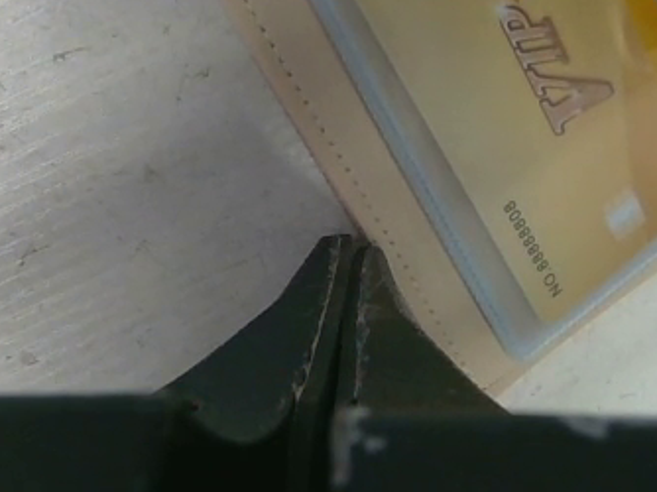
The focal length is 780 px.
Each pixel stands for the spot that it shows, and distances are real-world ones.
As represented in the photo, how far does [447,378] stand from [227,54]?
76mm

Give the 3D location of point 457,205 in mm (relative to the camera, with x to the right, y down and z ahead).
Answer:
(25, -8, 152)

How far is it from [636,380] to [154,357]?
0.114m

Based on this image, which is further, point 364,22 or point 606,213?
point 606,213

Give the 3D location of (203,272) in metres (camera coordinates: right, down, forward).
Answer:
(-0.023, 0.005, 0.147)

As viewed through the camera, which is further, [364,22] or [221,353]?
[364,22]

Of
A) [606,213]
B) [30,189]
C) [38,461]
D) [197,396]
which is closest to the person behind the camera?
[38,461]

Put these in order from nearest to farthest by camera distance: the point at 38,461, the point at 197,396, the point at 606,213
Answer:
the point at 38,461, the point at 197,396, the point at 606,213

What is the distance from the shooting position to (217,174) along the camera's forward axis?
0.141 metres

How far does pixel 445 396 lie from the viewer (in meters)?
0.078

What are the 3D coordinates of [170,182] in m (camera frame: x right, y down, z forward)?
(-0.028, -0.012, 0.139)

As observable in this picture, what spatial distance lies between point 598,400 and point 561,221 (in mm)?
53

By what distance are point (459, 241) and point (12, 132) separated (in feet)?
0.276

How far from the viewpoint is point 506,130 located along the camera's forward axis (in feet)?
0.485

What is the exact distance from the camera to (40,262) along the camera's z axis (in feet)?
0.453

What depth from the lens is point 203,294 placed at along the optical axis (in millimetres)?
148

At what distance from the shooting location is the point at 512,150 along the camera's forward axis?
0.490ft

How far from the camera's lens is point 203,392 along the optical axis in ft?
0.264

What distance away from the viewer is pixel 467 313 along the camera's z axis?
163mm

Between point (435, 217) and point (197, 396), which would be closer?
point (197, 396)

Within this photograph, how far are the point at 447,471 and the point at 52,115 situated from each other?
11.5 centimetres

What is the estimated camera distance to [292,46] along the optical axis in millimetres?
136

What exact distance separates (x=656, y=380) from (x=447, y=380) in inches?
4.98
